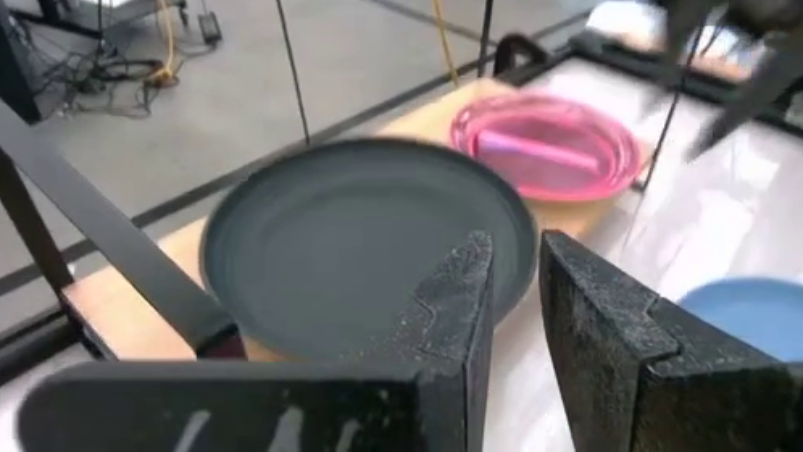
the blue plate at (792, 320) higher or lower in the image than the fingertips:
lower
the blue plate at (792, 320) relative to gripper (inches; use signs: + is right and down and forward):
(+8.3, +6.6, +8.1)
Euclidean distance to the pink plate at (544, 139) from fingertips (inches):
13.8
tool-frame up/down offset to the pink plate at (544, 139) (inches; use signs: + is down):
+3.0
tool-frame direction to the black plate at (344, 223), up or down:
down
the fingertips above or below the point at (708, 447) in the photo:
above
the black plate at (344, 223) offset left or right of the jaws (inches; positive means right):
-3.7
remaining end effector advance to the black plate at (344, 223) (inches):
8.4
